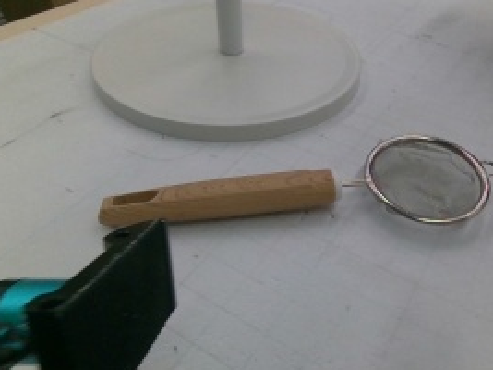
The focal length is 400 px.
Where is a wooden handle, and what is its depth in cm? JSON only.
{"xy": [298, 189], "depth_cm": 21.1}
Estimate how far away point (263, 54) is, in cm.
32.5
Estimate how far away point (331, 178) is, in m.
0.218
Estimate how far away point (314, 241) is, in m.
0.210
